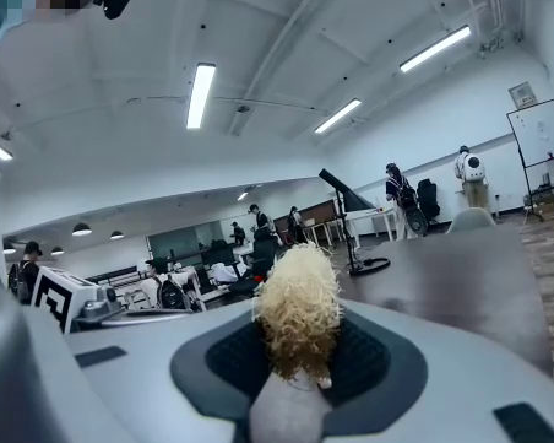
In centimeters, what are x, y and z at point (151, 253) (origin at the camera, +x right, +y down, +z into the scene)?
(-295.4, 76.7, 399.9)

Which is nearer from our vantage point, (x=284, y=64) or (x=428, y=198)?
(x=284, y=64)

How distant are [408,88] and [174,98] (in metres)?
4.446

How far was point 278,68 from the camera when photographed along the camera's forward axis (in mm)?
2396

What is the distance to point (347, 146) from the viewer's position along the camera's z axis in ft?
15.458

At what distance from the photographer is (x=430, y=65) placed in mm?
2073

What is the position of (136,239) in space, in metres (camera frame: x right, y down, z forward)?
(-3.314, 0.465, 3.919)

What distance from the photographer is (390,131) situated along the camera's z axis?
3583mm

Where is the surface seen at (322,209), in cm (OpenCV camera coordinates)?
(136.0, -36.2, 534.7)

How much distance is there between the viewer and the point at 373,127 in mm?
3916

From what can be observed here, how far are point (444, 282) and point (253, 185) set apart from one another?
4193 mm

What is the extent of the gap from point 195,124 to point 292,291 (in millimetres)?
3152

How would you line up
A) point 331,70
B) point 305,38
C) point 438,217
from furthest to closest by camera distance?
point 438,217 → point 331,70 → point 305,38

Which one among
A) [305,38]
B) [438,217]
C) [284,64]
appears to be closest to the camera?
[305,38]

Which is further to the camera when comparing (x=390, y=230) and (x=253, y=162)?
(x=253, y=162)

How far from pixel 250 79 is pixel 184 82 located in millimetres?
1125

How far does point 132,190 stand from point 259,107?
9.784 ft

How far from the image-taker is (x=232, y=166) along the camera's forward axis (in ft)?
13.176

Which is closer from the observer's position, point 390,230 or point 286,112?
point 390,230

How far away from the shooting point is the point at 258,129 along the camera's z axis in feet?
13.847

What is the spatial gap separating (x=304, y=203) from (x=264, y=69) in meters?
3.965

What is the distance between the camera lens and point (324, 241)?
18.438ft

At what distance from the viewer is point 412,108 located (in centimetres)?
296.5
